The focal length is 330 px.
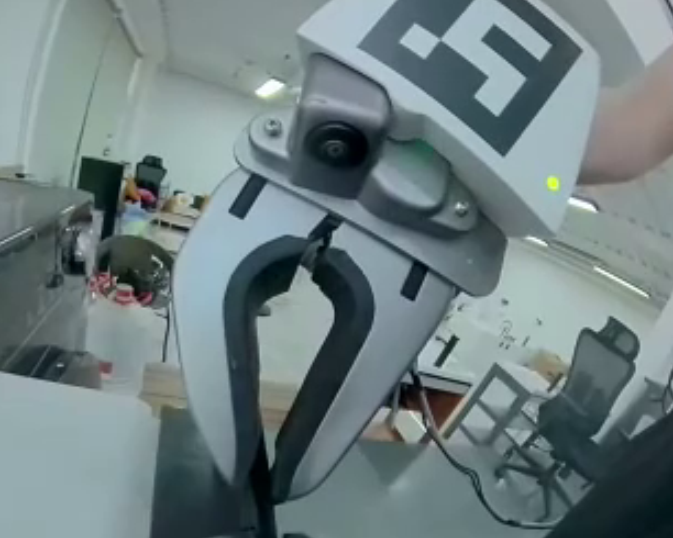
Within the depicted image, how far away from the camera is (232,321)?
113 millimetres

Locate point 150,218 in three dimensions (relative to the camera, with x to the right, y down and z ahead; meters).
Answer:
(-2.463, -0.809, 4.185)

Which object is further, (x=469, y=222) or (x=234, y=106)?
(x=234, y=106)

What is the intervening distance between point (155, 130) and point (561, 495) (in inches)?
233.98

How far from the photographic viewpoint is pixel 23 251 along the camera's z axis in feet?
0.686

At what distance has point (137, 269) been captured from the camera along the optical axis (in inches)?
68.69

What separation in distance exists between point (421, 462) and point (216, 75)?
5.124 meters

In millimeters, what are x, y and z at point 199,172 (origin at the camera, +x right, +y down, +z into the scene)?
(-1967, -1528, 4803)

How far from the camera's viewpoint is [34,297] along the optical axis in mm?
235

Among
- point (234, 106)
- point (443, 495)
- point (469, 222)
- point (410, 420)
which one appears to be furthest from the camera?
point (234, 106)

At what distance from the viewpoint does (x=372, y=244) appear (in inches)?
5.19

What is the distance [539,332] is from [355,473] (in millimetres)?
5024

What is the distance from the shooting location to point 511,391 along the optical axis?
86.80 inches

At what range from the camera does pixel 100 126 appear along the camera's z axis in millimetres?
3022

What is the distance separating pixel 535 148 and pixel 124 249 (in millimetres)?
2109

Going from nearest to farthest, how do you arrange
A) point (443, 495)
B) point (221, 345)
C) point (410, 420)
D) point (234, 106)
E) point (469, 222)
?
1. point (221, 345)
2. point (469, 222)
3. point (443, 495)
4. point (410, 420)
5. point (234, 106)

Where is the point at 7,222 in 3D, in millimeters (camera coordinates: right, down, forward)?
(-273, -62, 209)

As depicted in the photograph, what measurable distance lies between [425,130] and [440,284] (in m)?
0.058

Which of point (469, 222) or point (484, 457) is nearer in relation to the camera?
point (469, 222)

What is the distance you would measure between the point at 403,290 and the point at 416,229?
0.96 inches

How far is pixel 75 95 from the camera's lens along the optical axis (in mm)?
2248

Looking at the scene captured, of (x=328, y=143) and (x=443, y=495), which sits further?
(x=443, y=495)

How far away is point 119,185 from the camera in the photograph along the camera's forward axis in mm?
2548
